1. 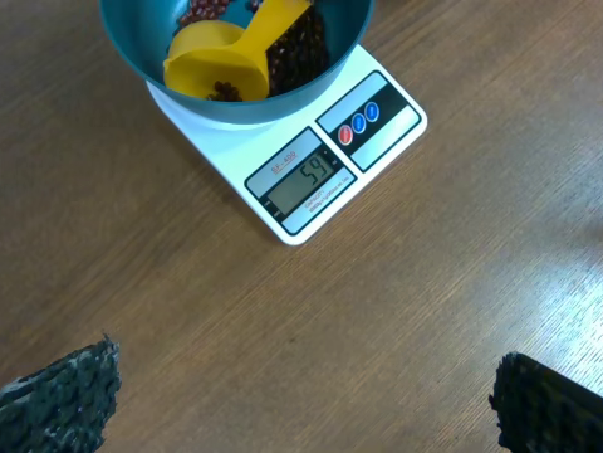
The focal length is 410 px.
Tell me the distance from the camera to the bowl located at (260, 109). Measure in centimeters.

24.9 centimetres.

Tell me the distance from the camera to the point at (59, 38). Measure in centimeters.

36.1 centimetres.

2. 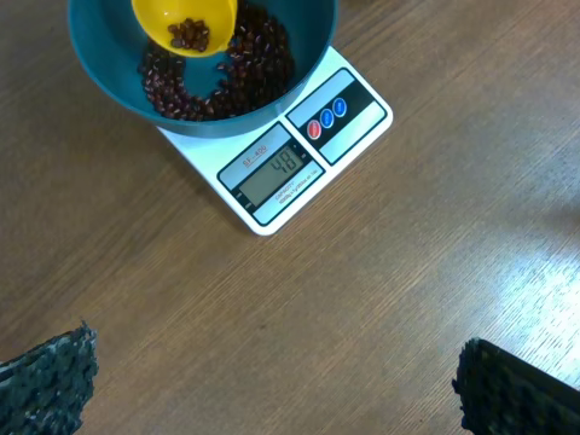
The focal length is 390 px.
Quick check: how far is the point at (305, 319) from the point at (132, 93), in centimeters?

21.3 centimetres.

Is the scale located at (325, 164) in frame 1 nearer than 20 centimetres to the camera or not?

No.

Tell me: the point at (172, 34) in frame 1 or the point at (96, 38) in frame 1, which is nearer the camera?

The point at (172, 34) in frame 1.

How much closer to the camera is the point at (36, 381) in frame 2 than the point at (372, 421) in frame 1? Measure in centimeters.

21.7 centimetres.

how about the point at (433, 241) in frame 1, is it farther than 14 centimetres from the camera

Yes.

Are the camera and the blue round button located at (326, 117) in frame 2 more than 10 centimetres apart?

Yes.

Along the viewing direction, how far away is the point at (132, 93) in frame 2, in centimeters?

28.5 centimetres.

